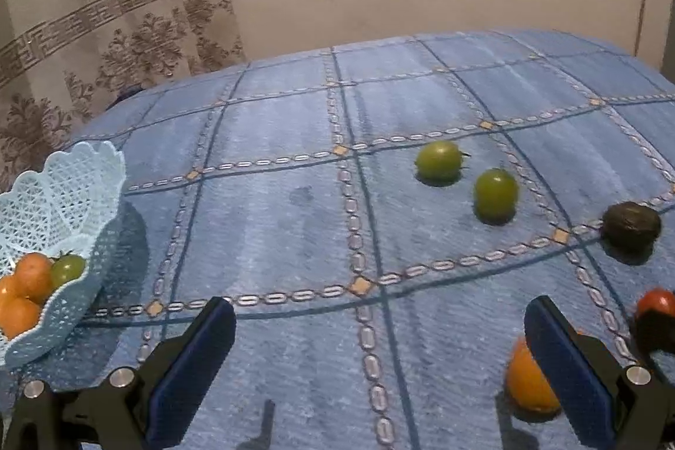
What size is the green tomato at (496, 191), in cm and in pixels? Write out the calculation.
Actual size ≈ 3.3 cm
Edge pixels: (496, 168), (496, 222)
Size in the image = 222 - 168 = 54 px
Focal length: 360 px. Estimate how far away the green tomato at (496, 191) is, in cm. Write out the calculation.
Depth = focal length * actual size / size in the image = 360 * 3.3 / 54 = 22.0 cm
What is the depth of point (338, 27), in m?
1.05
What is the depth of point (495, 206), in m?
0.21
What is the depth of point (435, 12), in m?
1.04
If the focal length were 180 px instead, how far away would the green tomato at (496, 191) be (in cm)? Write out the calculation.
Depth = focal length * actual size / size in the image = 180 * 3.3 / 54 = 11.0 cm
